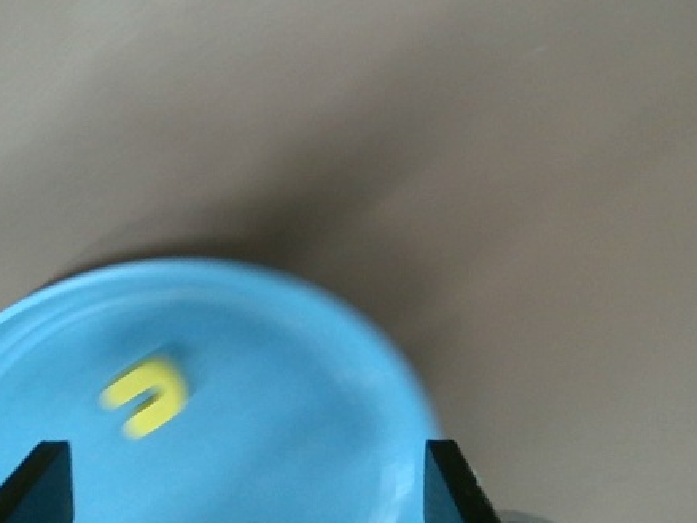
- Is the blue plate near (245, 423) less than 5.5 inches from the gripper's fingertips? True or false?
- True
